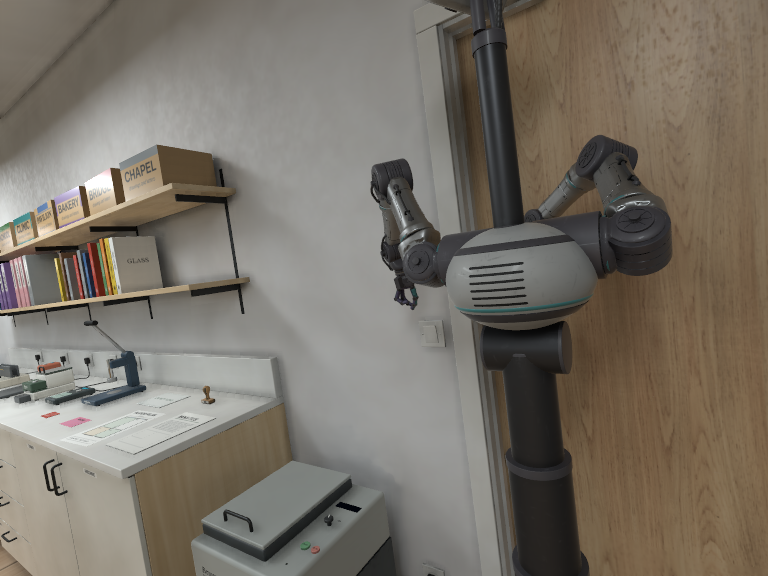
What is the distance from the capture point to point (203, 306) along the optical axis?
197.5 centimetres

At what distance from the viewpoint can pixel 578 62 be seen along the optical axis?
40.28 inches

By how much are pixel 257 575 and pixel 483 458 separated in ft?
2.26

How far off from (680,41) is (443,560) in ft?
5.32

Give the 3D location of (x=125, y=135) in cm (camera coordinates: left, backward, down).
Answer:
(138.1, -217.0, -81.5)

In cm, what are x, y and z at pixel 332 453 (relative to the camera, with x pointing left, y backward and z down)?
(20.5, -161.3, 65.8)

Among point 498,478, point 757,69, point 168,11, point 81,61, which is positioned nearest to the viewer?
point 757,69

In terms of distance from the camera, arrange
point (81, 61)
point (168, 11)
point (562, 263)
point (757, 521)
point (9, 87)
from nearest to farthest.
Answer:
point (562, 263), point (757, 521), point (168, 11), point (81, 61), point (9, 87)

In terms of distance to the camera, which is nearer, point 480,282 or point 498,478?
point 480,282

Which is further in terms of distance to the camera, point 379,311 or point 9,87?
point 9,87

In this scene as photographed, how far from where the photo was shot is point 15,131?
3.03 metres

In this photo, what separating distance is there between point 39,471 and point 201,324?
2.822ft

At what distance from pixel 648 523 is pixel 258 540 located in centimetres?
104.2

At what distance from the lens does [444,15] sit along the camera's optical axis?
1.12 m

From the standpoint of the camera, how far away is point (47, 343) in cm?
323.5

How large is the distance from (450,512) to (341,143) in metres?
1.29

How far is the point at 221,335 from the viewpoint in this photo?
192.4 centimetres

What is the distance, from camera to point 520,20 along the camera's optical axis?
1084mm

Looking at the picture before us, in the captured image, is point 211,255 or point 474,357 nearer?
point 474,357

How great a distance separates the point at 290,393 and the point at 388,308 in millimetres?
645

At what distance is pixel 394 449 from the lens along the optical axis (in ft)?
4.72

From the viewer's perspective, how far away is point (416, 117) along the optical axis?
1.23m

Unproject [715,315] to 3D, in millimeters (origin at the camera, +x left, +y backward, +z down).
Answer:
(-765, -938, 64)
